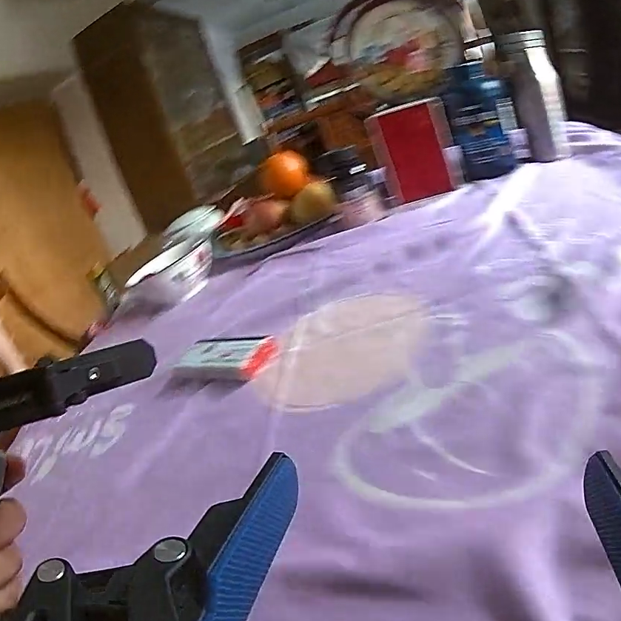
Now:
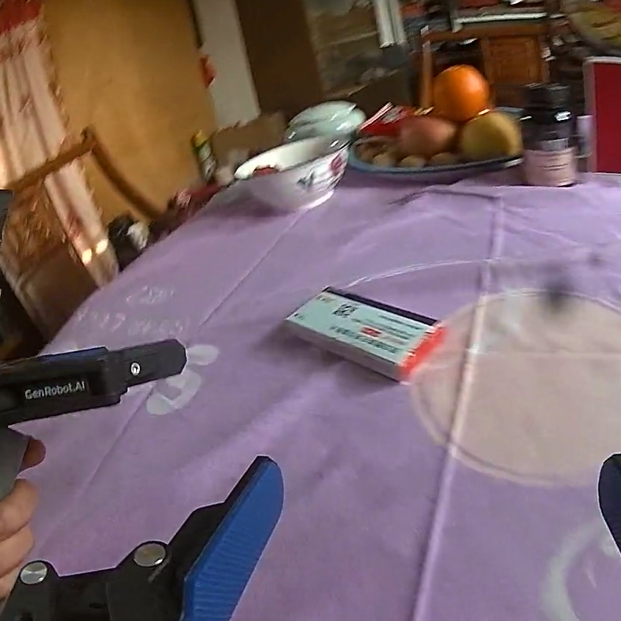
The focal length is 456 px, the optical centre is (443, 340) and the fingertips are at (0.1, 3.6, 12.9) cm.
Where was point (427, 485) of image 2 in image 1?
[260, 430]
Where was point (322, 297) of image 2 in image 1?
[196, 347]
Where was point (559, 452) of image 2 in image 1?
[344, 387]
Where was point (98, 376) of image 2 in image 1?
[42, 385]
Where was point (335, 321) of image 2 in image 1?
[203, 357]
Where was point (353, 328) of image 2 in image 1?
[214, 357]
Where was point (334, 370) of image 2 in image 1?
[207, 388]
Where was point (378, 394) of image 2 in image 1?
[234, 393]
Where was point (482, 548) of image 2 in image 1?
[295, 453]
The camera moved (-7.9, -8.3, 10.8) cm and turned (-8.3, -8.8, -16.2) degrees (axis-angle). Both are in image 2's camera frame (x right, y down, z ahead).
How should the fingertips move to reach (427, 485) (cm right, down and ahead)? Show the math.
Same point in image 1: (260, 430)
Lens distortion: large, but it has little effect on this depth
Corrected for the turn = (260, 430) rotated by (8.3, 8.8, 16.2) degrees = (330, 319)
Parallax in y = 319 − 485 = -166 px
Pixels from centre = 319 − 340 = -21 px
Depth = (focal length × move down − pixels from centre × move ahead) ÷ parallax = (456 × (-8.3) − (-21) × 10.8) ÷ (-166) = (-3784.8 − (-226.8)) ÷ (-166) = -3558 ÷ (-166) = 21.4 cm
Right of the camera ≈ -0.8 cm
Down from the camera ≈ 7.1 cm
From the fingertips = (right, down, depth) − fingertips = (-0.8, 7.1, 21.4) − (0.1, 3.6, 12.9) = (-0.9, 3.5, 8.5) cm
Between the fingers? no
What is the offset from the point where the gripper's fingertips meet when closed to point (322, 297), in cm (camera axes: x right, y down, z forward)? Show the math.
Same point in image 1: (196, 347)
Lens distortion: too large to triangulate
Depth by eye ≈ 32.5 cm
Right of the camera ≈ -8.9 cm
Down from the camera ≈ -3.1 cm
From the fingertips = (right, down, depth) − fingertips = (-8.9, -3.1, 32.5) − (0.1, 3.6, 12.9) = (-9.0, -6.7, 19.6) cm
Between the fingers? no
